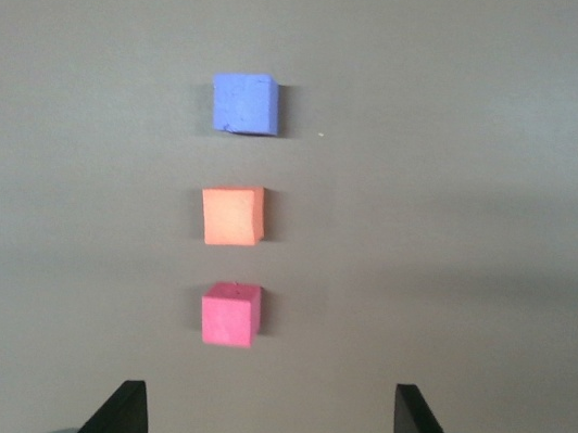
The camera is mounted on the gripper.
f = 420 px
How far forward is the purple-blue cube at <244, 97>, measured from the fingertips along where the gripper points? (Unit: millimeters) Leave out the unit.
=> 301
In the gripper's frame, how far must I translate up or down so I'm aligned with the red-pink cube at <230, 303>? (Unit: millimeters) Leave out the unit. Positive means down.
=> 32
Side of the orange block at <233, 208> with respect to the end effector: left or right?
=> left
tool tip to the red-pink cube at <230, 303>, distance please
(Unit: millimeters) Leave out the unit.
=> 344
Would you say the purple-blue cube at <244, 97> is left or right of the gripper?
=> left
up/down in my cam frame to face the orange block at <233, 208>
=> up
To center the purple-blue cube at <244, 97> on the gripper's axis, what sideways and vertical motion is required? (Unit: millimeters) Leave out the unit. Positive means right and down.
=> [-46, -198]
